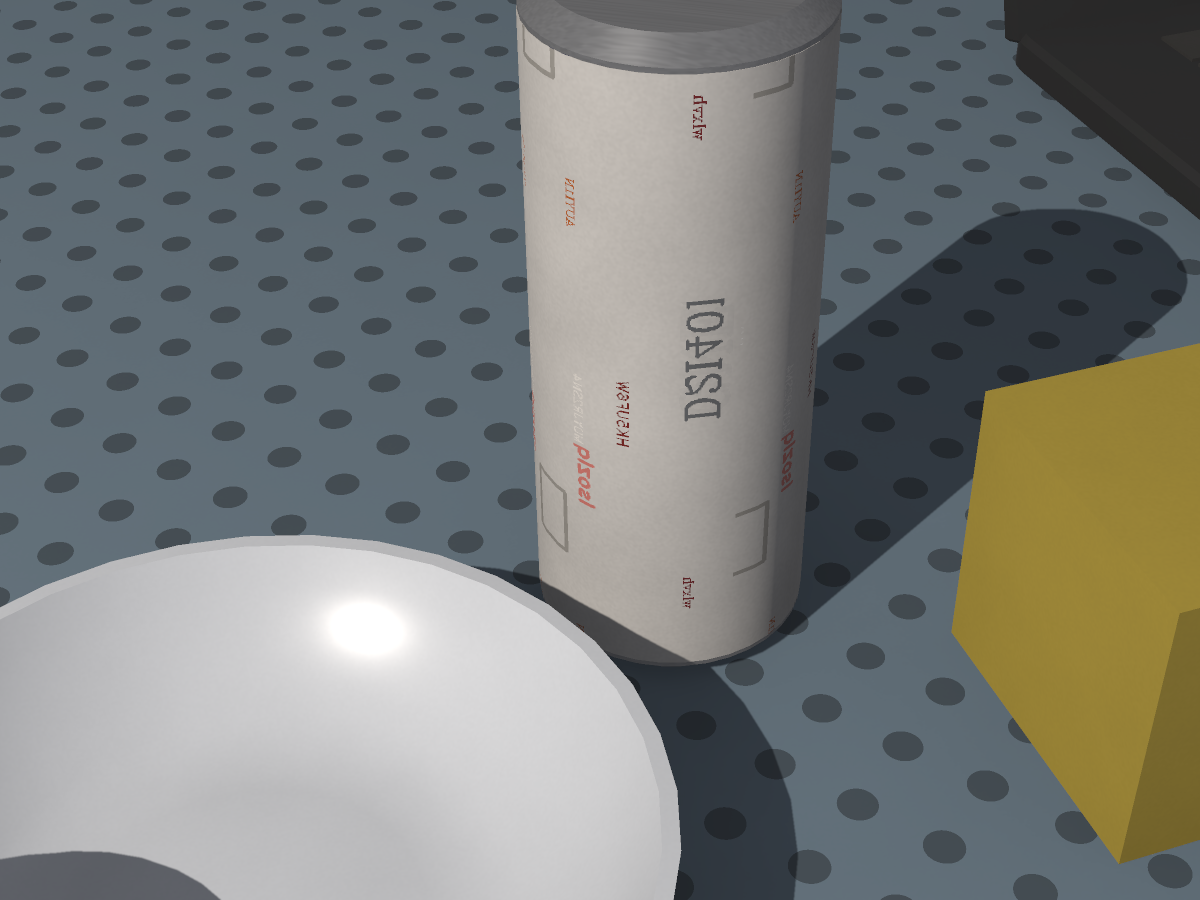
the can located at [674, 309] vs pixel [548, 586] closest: the can located at [674, 309]
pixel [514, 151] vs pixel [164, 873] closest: pixel [164, 873]
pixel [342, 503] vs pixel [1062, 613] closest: pixel [1062, 613]
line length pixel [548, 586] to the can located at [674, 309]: 8cm
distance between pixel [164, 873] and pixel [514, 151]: 27cm
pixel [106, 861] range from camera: 32cm
